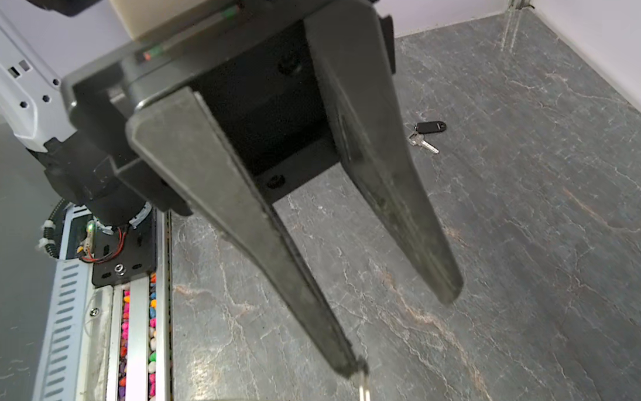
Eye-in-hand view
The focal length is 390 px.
Q: Find the depth of pixel 565,363. (Unit: cm) Round it. Format: JSON
A: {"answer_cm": 37}
Q: what depth is the black-headed key @ 432,128 at
(Unit: cm) Round it. Format: JSON
A: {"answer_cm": 59}
Q: For pixel 67,288 and pixel 507,361, whose distance to the camera is larger? Format: JSON
A: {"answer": "pixel 67,288"}
Q: What distance is there between the black-headed key @ 432,128 and pixel 409,323, in cm? Round it. Format: JSON
A: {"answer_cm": 29}
Q: How far is pixel 526,21 away from pixel 67,288, in cm? Round it. Format: JSON
A: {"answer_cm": 85}
Q: Depth of pixel 409,323 from the viewer, in cm? Round it. Format: JSON
A: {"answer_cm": 42}
Q: Camera distance of pixel 526,21, in cm? Round it. Format: JSON
A: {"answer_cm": 73}
